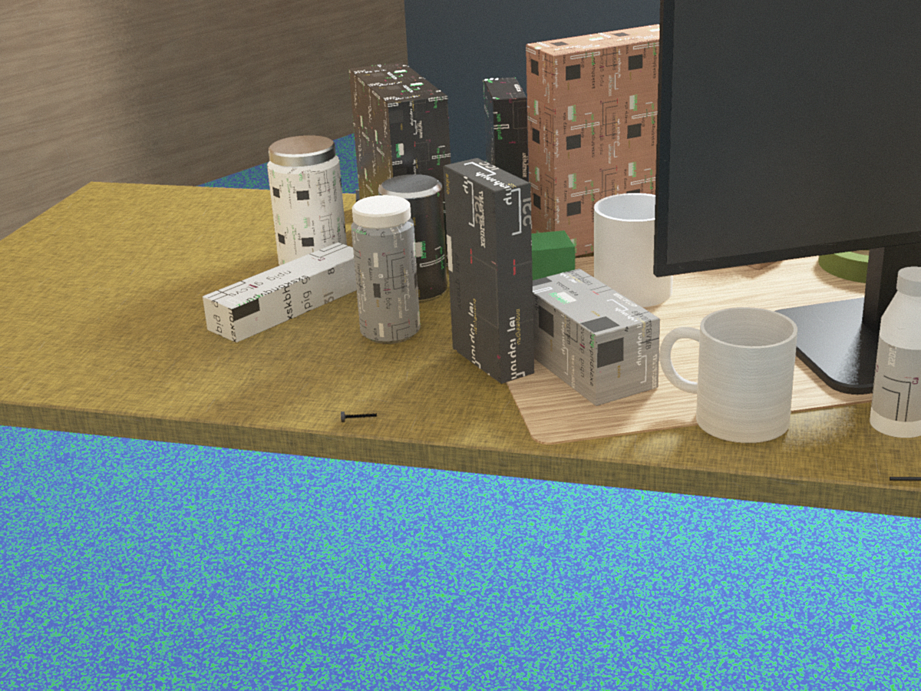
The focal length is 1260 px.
1. What's the camera depth reading for the box located at x=594, y=337?
(A) 3.5 ft (B) 1.7 ft
A
2. What distance separates the jar located at x=385, y=269 from the camera?
(A) 3.9 ft (B) 6.3 ft
A
3. Tell me the distance from the viewpoint to the spot at pixel x=222, y=255.
(A) 2.7 ft (B) 4.8 ft (C) 1.5 ft (D) 8.7 ft
B
4. What distance separates the jar located at x=385, y=269 from the box located at x=594, y=337?
(A) 0.5 ft (B) 0.8 ft
B
5. Let me know how far beyond the spot at pixel x=750, y=226 the spot at pixel x=334, y=145 sits along the viewing direction.
(A) 0.9 ft (B) 0.5 ft
A
6. Relative to the camera, is the spot at pixel x=618, y=122 nearer than the spot at pixel x=70, y=632?
(A) Yes (B) No
A
7. What's the distance from my viewpoint to the spot at pixel x=770, y=201?
(A) 1.8 ft (B) 3.6 ft
B
